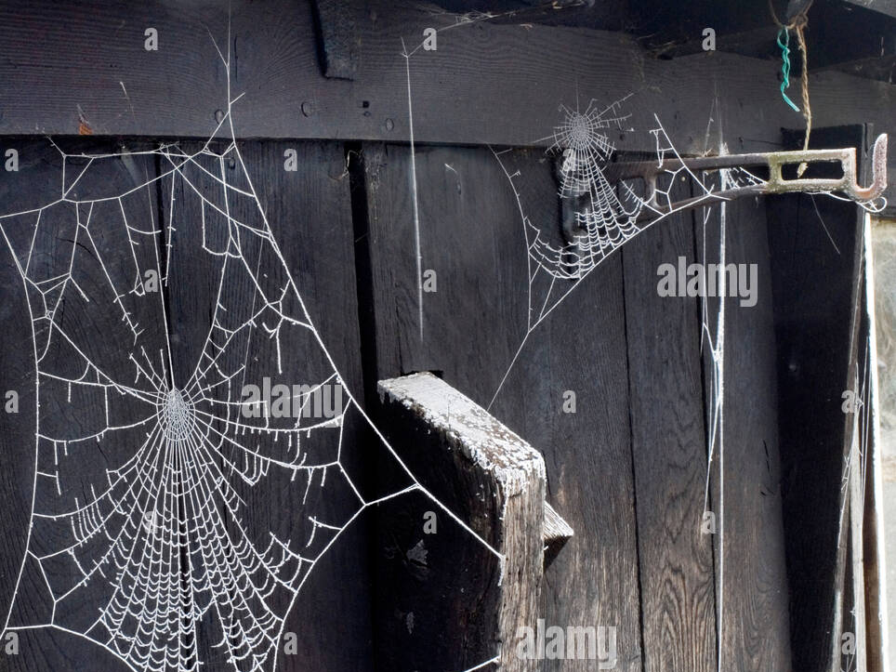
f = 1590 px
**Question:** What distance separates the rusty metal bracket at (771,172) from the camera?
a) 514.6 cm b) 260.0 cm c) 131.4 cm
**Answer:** c) 131.4 cm

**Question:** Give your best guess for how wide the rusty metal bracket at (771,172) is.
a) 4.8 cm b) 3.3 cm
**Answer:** b) 3.3 cm

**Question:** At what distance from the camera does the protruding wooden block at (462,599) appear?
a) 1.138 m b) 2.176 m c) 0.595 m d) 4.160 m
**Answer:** a) 1.138 m

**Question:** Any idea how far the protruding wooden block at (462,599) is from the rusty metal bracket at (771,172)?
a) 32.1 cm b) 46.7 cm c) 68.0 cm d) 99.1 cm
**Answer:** b) 46.7 cm

